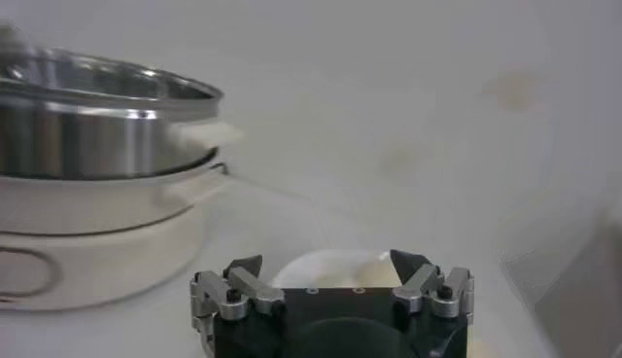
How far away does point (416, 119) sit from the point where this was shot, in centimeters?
It's roughly 58.0 cm from the lens.

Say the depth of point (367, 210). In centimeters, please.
Depth: 63.6 cm.

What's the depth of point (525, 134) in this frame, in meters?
Depth: 0.543 m.

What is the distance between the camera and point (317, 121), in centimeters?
Approximately 62.7 cm.

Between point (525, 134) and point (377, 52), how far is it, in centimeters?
Somewhere around 29.2 cm.

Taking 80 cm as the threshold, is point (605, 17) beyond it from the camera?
no

